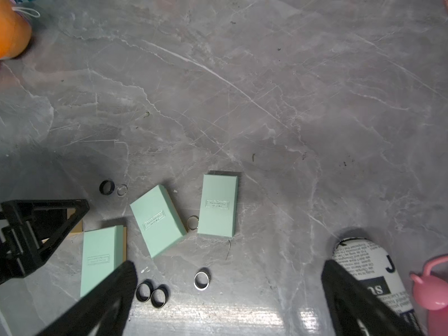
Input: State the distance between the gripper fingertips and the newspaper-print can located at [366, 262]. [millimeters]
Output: Roughly 199 mm
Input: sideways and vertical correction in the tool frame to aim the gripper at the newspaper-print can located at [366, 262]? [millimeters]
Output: Right: 155 mm, down: 95 mm
